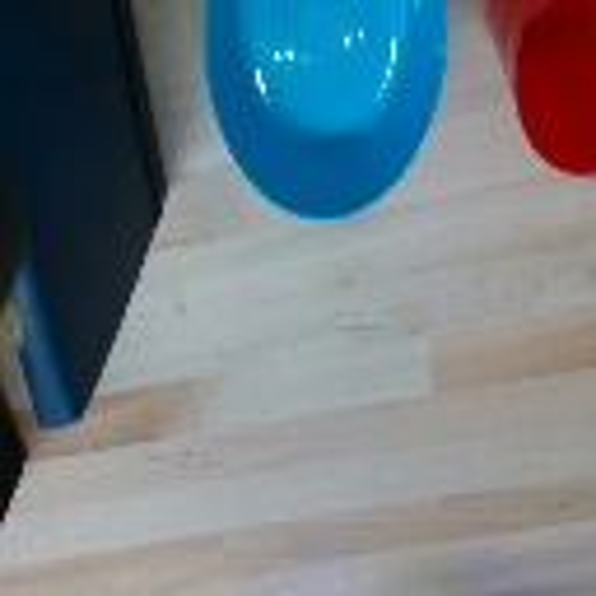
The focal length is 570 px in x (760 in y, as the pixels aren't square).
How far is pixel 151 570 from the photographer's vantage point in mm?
456

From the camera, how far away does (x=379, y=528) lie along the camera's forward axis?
439 millimetres

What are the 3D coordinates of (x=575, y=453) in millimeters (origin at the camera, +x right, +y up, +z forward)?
(196, -84, 413)

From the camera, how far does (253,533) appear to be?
0.441m

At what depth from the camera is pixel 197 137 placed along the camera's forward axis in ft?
1.083

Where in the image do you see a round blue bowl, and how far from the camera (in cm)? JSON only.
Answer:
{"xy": [328, 95], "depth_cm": 31.7}

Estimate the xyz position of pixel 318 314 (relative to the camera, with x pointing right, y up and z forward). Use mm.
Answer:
(13, -9, 372)

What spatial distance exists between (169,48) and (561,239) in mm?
244

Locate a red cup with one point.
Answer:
[547, 81]

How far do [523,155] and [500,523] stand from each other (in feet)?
0.709

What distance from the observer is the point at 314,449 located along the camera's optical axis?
41.2 centimetres

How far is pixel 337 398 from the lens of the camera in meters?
0.395

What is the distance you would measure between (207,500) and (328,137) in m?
0.226

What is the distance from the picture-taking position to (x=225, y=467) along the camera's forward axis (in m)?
0.418

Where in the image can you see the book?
(81, 197)

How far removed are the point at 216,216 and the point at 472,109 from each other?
155 mm

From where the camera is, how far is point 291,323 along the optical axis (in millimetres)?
374
